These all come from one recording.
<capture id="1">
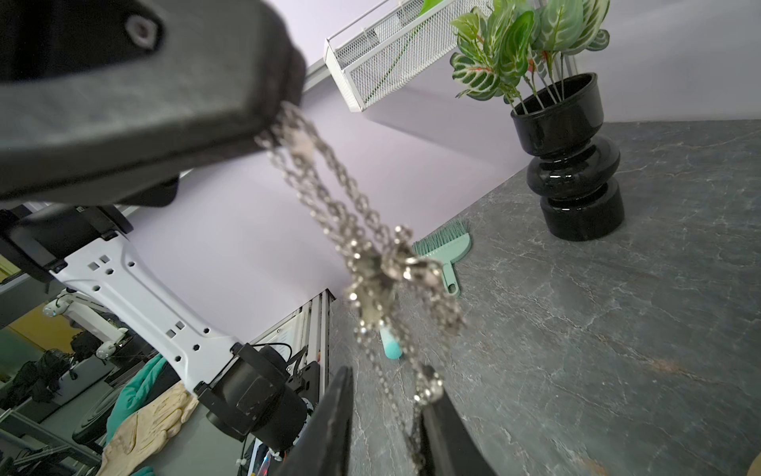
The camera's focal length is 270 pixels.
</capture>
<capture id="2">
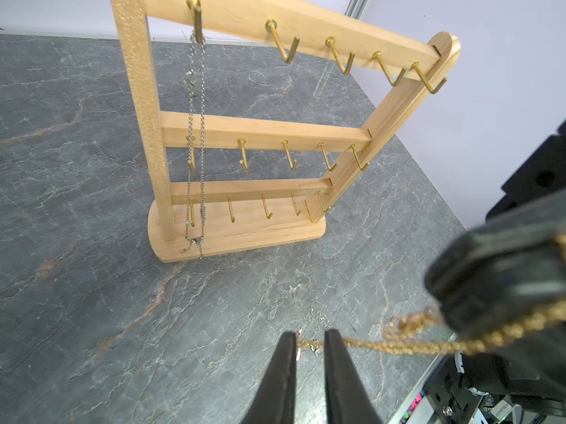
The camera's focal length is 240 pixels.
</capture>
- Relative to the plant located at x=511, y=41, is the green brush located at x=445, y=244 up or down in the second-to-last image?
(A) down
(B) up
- A
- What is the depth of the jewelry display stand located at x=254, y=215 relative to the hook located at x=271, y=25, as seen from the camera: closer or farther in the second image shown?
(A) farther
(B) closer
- A
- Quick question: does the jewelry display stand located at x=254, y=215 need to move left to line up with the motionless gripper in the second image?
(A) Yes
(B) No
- B
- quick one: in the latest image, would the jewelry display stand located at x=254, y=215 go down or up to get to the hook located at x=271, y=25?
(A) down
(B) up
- B
